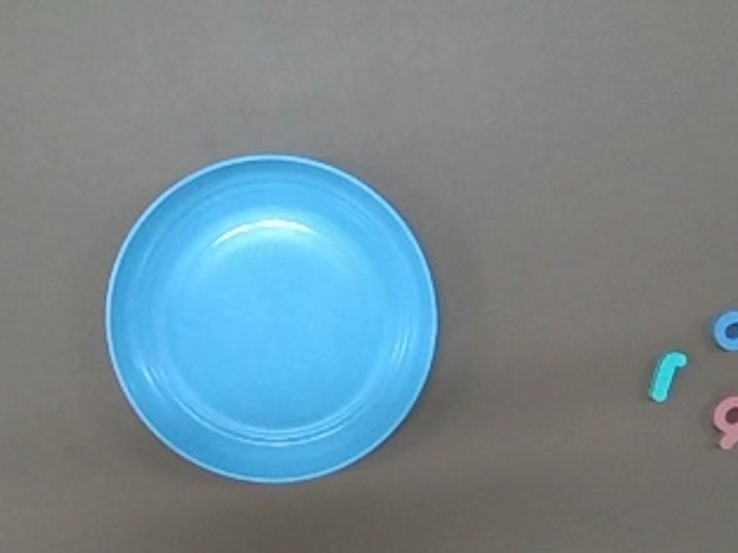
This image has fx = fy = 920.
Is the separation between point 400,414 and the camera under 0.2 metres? No
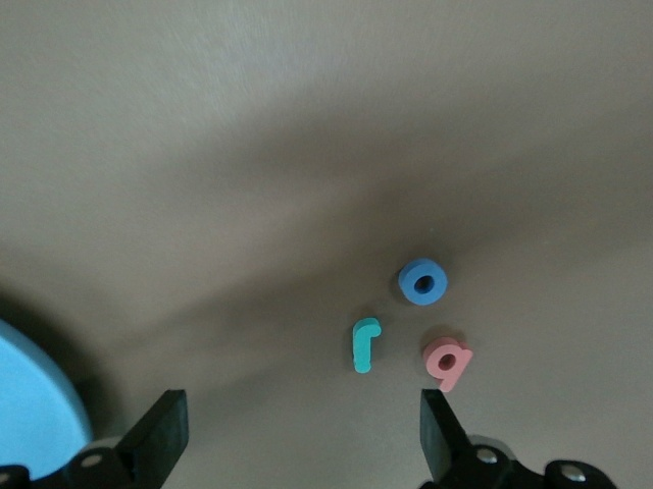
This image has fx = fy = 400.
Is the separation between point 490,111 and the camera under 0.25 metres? Yes
